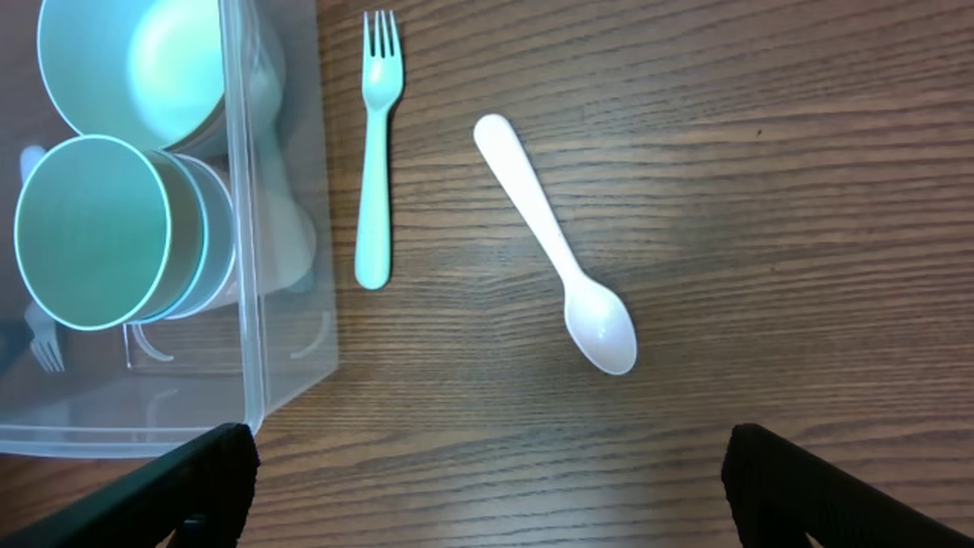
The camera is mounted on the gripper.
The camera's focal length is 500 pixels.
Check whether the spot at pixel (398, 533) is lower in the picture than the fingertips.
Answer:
Yes.
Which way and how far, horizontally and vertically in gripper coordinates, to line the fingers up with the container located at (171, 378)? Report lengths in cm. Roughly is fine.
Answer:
The alignment correction needed for the container located at (171, 378) in the gripper frame is 21 centimeters to the left and 13 centimeters down.
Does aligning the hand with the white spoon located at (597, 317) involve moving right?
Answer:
yes
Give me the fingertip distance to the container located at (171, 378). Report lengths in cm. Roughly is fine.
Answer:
About 32 centimeters from the container located at (171, 378).
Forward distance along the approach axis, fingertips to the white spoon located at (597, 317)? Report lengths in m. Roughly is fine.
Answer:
The white spoon located at (597, 317) is 0.16 meters ahead.
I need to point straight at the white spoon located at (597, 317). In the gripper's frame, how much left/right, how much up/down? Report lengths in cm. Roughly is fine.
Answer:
The alignment correction needed for the white spoon located at (597, 317) in gripper coordinates is 6 centimeters to the right and 6 centimeters down.
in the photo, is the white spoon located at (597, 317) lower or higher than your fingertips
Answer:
The white spoon located at (597, 317) is higher in the photo.
